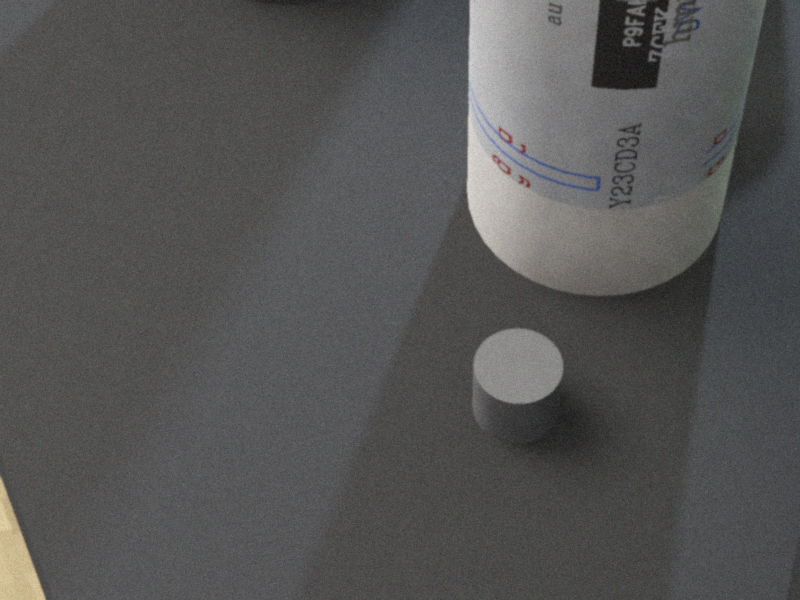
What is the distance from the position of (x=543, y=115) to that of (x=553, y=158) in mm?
16

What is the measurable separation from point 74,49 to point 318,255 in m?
0.116

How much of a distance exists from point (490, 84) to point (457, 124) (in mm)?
84

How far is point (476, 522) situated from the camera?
463mm

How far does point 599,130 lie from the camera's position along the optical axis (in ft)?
1.460

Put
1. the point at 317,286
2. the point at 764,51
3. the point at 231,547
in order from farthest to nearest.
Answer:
1. the point at 764,51
2. the point at 317,286
3. the point at 231,547

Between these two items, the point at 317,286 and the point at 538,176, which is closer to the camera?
the point at 538,176

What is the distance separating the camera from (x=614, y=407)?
48.2cm

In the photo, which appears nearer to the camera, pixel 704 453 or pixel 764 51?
pixel 704 453

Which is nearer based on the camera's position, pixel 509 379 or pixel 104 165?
pixel 509 379

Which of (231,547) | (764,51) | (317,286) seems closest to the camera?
(231,547)

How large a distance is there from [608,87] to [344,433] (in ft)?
0.396

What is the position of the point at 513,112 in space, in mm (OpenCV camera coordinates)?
(30, -49, 456)

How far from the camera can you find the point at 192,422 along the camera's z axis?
48.2 cm

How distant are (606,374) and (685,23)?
0.113m

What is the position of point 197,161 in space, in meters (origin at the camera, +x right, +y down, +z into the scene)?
(-0.062, -0.042, 0.536)

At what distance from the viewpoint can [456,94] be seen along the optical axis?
1.801 feet

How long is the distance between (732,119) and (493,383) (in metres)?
0.094

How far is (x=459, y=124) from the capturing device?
1.778 ft

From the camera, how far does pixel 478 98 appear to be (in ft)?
1.550

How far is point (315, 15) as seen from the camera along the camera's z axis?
57.0cm

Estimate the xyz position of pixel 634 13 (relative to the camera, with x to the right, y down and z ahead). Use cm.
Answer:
(5.5, -6.7, 41.0)

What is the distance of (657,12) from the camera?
0.410 meters
